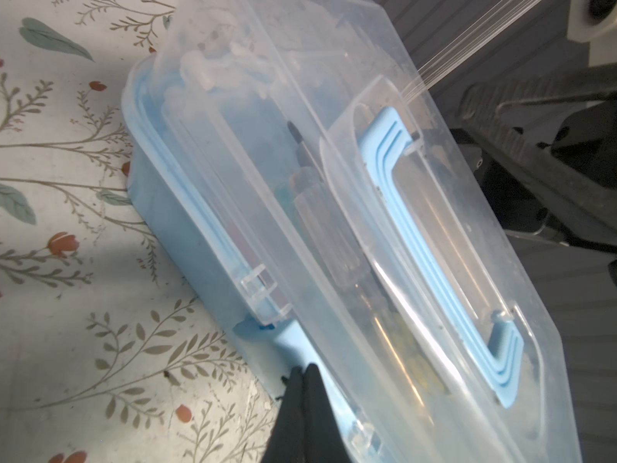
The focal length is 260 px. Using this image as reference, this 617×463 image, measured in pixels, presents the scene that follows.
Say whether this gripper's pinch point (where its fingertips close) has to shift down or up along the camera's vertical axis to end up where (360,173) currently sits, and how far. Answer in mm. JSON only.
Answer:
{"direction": "up", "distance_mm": 68}

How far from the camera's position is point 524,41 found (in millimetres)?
544

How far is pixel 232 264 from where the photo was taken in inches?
3.59

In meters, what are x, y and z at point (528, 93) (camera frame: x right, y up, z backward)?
(0.088, 0.052, -0.106)

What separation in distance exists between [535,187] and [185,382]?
7.55 inches

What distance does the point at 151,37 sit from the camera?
0.645 ft

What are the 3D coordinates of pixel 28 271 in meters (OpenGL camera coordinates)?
(-0.129, -0.017, -0.118)

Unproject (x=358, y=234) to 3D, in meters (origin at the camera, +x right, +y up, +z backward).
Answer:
(0.016, -0.001, -0.084)

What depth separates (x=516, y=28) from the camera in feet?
1.82

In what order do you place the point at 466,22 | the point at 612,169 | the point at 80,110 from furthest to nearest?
the point at 466,22 → the point at 80,110 → the point at 612,169

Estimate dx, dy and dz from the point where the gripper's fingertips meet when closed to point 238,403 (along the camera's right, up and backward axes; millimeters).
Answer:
(-40, -47, -63)

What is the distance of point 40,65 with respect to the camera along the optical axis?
5.71 inches

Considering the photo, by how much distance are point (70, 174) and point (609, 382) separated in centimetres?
80.6

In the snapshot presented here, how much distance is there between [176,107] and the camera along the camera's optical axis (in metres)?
0.09

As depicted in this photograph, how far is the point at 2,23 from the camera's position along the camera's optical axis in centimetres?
14.0

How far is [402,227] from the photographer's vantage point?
103mm

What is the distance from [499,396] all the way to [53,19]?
304 mm

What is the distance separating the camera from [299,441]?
0.06m

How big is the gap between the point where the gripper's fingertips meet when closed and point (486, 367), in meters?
0.08

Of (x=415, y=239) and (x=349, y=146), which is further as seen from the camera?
(x=415, y=239)

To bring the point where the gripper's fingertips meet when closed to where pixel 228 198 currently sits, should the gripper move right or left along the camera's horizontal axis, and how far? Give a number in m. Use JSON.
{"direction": "left", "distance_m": 0.025}

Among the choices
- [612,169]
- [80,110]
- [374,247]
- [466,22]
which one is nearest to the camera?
[374,247]

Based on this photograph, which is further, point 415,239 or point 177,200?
point 415,239

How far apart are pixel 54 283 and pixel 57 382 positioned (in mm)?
42

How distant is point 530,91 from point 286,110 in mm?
98

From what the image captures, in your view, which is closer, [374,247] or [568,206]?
[374,247]
